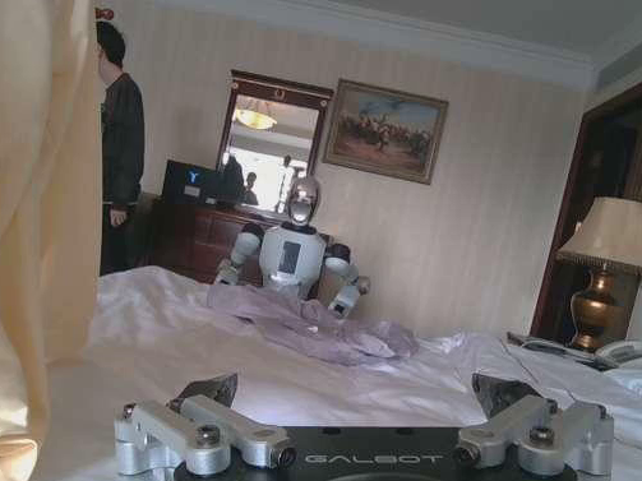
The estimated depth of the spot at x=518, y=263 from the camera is 3.60 meters.
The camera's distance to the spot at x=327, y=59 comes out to 3.69 meters.
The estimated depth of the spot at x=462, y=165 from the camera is 3.63 meters.
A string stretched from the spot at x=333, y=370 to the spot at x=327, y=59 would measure 3.09 meters.
